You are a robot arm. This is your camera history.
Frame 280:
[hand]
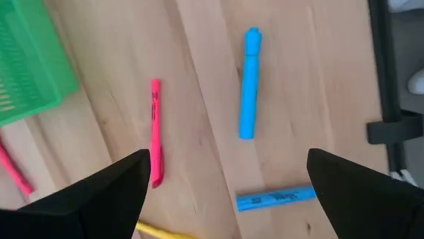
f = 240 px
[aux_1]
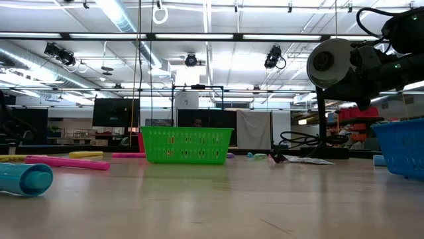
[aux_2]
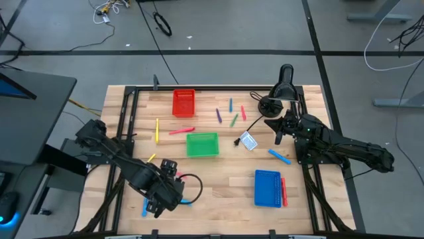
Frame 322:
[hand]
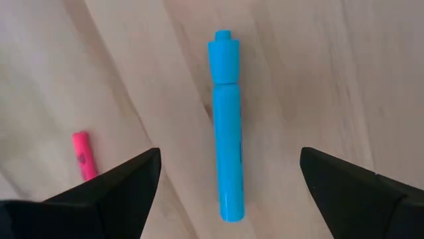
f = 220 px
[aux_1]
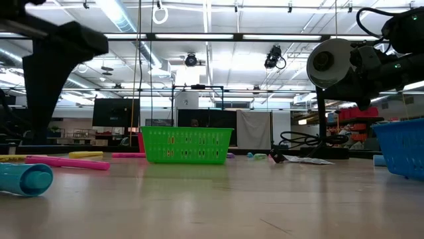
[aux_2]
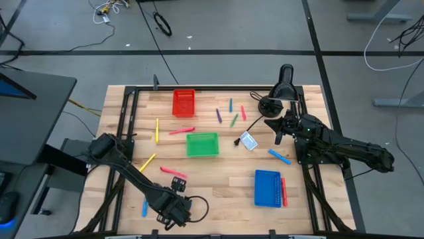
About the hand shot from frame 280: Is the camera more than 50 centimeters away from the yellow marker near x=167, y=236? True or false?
False.
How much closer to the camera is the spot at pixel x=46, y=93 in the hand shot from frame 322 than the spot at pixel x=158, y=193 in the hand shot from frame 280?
16.3 centimeters.
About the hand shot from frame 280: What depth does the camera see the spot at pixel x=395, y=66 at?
Approximately 26.7 centimeters.
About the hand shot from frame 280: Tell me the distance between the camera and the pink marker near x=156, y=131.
Approximately 29.3 centimeters.
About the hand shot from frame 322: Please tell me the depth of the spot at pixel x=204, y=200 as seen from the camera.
Approximately 16.7 centimeters.
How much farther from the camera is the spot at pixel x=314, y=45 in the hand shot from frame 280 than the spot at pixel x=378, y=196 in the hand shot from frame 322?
20.4 centimeters.
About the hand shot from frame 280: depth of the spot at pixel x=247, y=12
Approximately 26.4 centimeters.
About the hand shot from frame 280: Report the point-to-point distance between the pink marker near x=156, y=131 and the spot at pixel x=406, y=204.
Approximately 26.0 centimeters.
